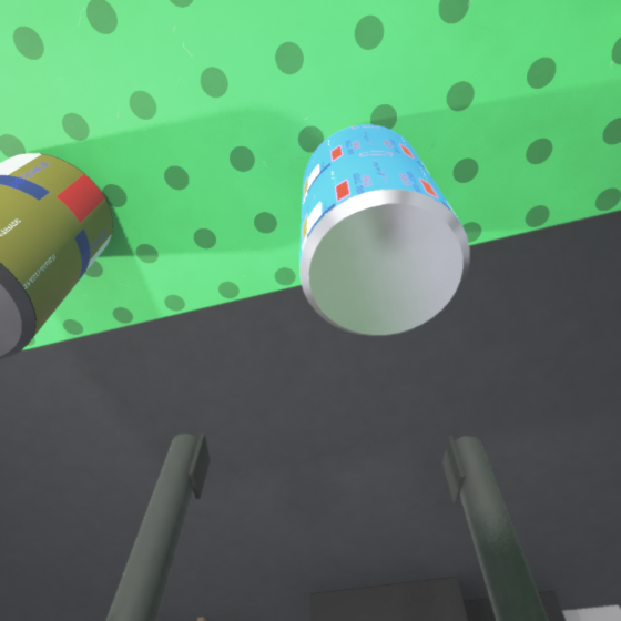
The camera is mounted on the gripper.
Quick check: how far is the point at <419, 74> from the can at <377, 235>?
~0.12 m.

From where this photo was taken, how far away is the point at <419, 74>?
~0.24 m.

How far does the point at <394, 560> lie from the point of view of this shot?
~1.90 m.

